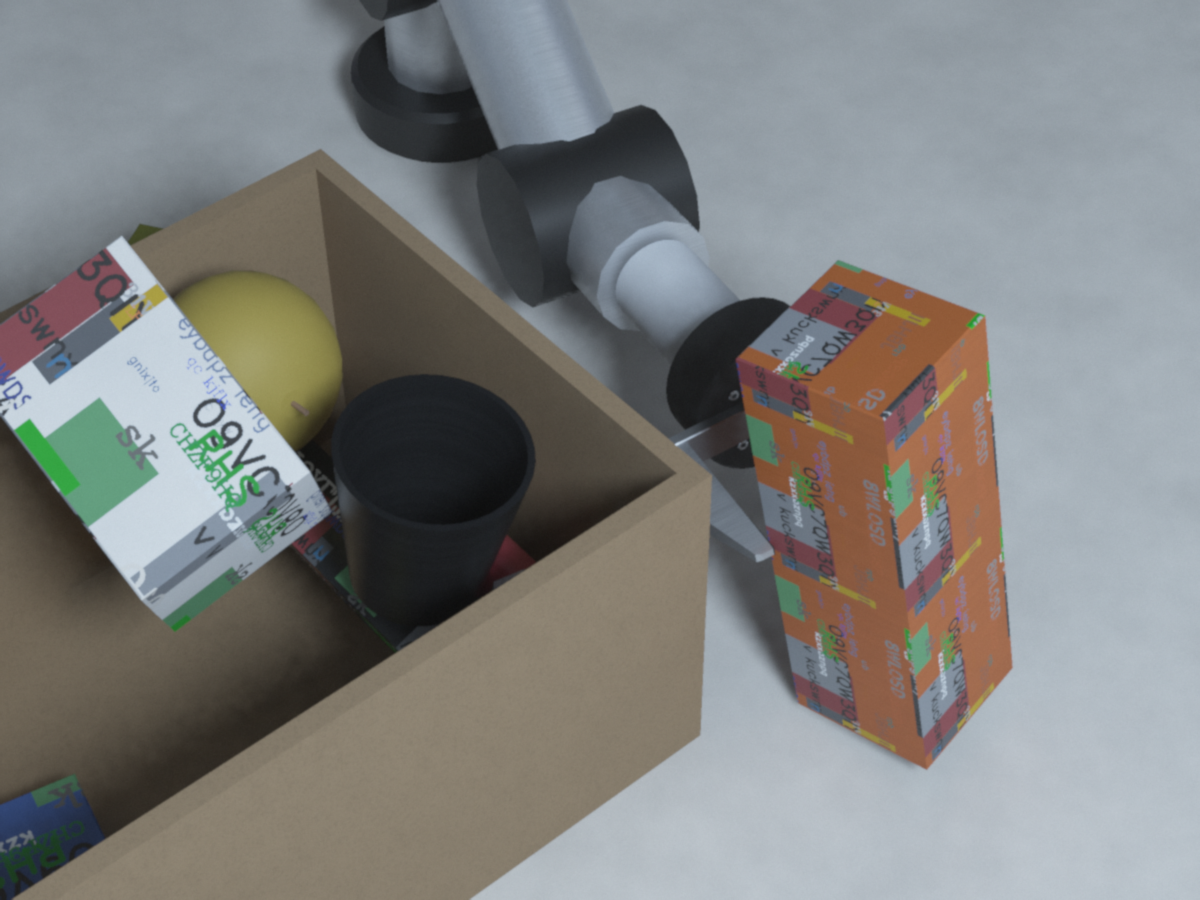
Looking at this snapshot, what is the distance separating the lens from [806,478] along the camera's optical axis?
2.924 feet

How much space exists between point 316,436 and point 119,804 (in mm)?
221

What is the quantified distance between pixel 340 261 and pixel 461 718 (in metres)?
0.266

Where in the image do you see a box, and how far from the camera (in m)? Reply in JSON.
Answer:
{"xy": [150, 436], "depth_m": 0.856}

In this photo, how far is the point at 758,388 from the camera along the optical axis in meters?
0.873

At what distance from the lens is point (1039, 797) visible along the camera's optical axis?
0.982 meters

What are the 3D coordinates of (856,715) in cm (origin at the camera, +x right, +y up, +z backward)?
(11.1, -11.5, -98.4)

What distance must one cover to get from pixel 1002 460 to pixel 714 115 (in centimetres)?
30.0

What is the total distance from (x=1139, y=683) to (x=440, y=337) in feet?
1.145

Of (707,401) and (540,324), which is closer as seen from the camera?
(707,401)

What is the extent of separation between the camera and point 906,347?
0.858 metres

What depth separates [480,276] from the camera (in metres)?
1.210

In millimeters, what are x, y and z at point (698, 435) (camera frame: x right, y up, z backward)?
(43, 6, -985)

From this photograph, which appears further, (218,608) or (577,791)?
(218,608)

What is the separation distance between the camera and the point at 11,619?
1045 mm

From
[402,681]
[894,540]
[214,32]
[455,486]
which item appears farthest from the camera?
[214,32]

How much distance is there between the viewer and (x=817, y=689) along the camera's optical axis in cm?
99.3

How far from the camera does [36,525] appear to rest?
1020 mm
